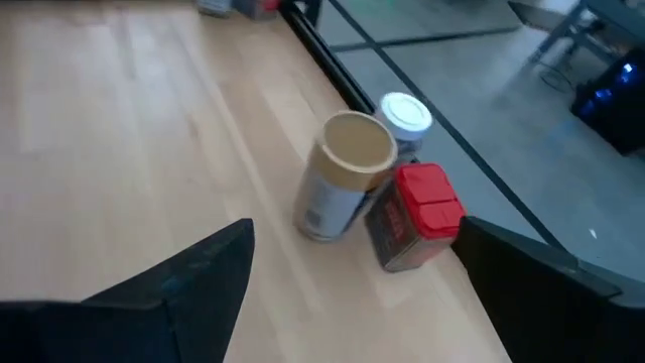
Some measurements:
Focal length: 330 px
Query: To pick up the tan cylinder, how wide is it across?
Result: About 48 millimeters, judging by the image.
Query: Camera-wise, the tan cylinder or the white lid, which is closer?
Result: The tan cylinder, it seems.
